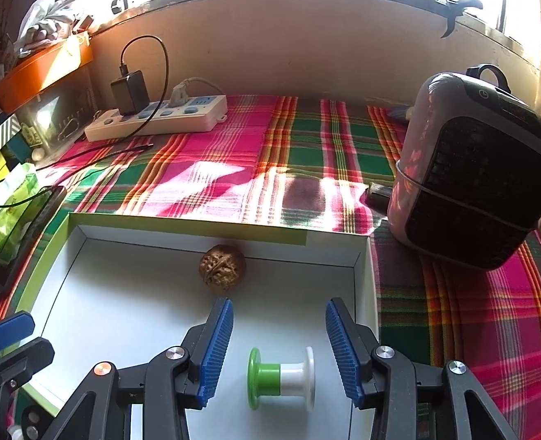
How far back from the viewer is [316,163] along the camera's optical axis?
25.4 centimetres

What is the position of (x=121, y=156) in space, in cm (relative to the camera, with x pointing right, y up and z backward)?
(-20.2, 9.0, -29.5)

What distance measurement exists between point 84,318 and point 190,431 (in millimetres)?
115

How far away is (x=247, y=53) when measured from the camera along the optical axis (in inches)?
14.29

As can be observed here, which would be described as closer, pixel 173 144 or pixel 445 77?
pixel 445 77

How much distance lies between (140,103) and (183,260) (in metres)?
0.30

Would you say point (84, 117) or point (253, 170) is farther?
point (84, 117)

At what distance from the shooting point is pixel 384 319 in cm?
14.0

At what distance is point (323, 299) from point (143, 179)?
0.716 ft

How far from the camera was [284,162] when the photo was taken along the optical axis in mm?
256

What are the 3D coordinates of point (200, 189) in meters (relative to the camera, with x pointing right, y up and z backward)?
(-0.065, 0.029, -0.229)

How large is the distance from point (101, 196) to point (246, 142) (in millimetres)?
179

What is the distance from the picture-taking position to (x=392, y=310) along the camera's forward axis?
144 mm

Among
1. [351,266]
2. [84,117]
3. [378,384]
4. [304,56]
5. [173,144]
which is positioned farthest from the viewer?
[84,117]

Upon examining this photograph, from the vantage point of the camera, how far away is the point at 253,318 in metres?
0.14

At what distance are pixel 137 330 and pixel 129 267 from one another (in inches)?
2.05

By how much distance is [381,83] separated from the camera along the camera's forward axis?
34.6 cm

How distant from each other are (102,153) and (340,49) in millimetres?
399

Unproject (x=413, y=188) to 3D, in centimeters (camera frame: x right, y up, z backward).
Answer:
(8.8, 2.1, -13.8)

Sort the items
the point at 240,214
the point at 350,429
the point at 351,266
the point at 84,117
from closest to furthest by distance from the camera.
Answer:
the point at 350,429 → the point at 351,266 → the point at 240,214 → the point at 84,117

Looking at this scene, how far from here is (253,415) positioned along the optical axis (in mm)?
106

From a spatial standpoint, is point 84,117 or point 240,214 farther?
point 84,117

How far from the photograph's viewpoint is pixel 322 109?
13.78 inches
